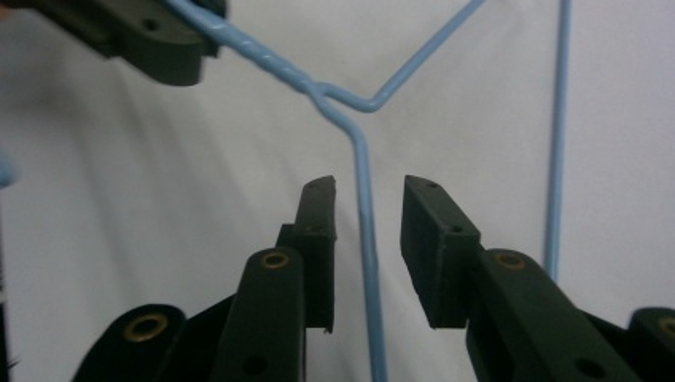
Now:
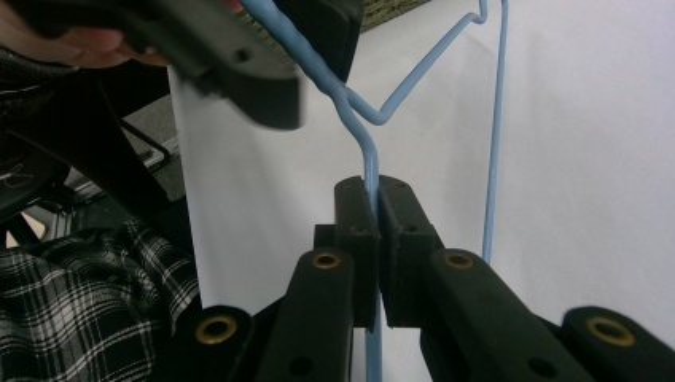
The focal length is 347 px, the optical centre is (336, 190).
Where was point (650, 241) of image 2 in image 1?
[613, 198]
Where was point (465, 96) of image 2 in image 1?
[401, 17]
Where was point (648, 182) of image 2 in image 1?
[609, 129]
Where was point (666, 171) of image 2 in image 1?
[626, 116]
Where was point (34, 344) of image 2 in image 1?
out of view
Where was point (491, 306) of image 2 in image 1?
on the gripper
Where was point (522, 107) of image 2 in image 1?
[470, 35]
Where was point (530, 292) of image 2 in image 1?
hidden
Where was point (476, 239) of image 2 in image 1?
hidden
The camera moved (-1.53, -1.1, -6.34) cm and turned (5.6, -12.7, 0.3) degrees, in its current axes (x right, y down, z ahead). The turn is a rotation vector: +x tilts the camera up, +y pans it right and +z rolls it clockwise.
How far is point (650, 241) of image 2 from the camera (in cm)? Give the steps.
In image 1: (613, 198)
Lens distortion: small
Without the rotation = (613, 198) rotated by (-5.6, 12.7, -0.3) degrees = (773, 237)
Shift in x = 773 - 650 = 123 px
Pixels from centre = 773 - 336 = 437 px
Depth = (focal length · move right - pixels from centre · move ahead) / shift = (347 · (-1.53) - 437 · (-6.34)) / 123 = (-530.91 - (-2770.58)) / 123 = 2239.67 / 123 = 18.2 cm
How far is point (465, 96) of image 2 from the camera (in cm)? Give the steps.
In image 1: (401, 17)
Lens distortion: small
Without the rotation = (401, 17) rotated by (-5.6, 12.7, -0.3) degrees = (480, 47)
Shift in y = 47 - 96 = -49 px
Pixels from centre = 47 - 190 = -143 px
Depth = (focal length · move down - pixels from centre · move ahead) / shift = (347 · (-1.1) - (-143) · (-6.34)) / (-49) = (-381.7 - 906.62) / (-49) = -1288.32 / (-49) = 26.3 cm
